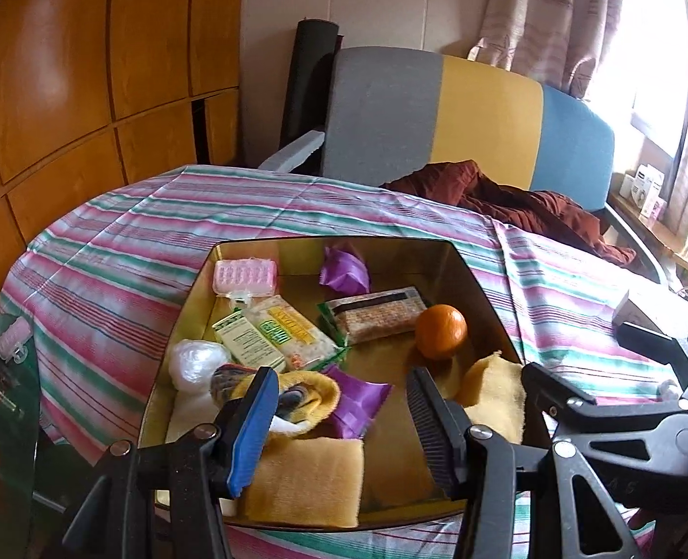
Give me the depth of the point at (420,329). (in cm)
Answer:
25.8 cm
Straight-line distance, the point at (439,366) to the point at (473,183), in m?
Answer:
0.531 m
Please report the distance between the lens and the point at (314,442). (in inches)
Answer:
6.4 in
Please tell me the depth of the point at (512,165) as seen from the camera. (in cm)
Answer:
87.9 cm
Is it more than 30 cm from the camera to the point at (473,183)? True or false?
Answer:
True
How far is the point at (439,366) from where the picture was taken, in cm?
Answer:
26.4 cm
